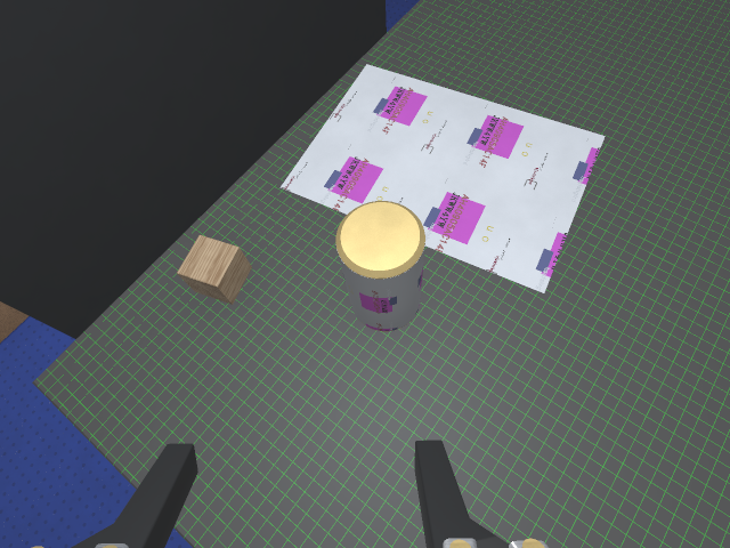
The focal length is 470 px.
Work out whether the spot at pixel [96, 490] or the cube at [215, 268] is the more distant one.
spot at pixel [96, 490]
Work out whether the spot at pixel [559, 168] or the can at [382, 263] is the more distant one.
spot at pixel [559, 168]
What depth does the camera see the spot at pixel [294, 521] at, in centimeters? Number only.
37.3
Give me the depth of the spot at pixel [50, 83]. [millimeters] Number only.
588
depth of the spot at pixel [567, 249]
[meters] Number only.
0.460
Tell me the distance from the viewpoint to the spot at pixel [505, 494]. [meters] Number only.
0.370
